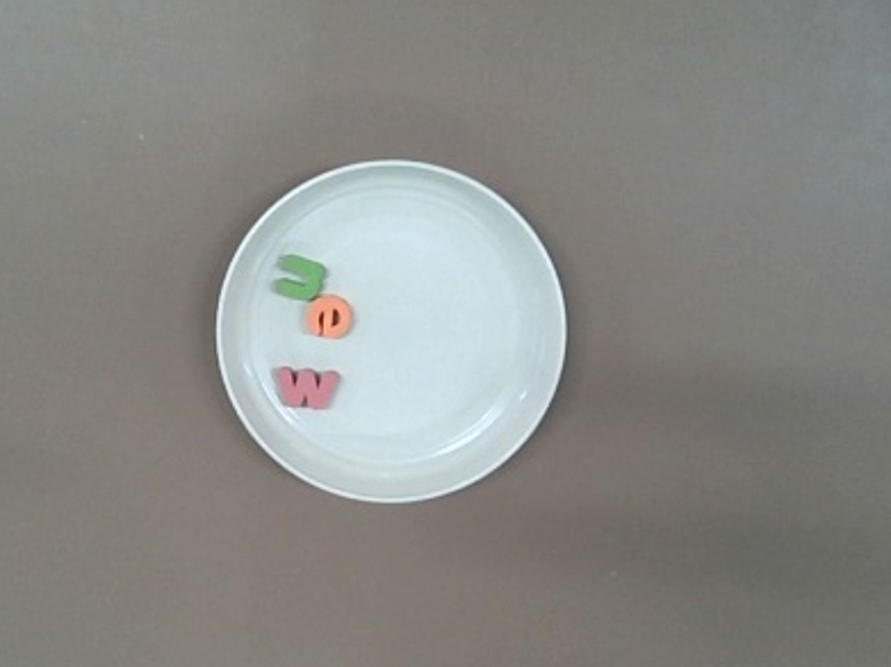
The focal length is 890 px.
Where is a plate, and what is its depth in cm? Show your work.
Position in the image: (450, 351)
Edges: (217, 332), (563, 332)
Apparent size = 563 - 217 = 346 px
Physical size ≈ 19.8 cm
Depth = focal length × physical size / apparent size = 890 × 19.8 / 346 = 50.9 cm
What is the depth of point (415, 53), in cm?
48.3
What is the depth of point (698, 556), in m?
0.559
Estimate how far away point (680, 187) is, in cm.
49.7
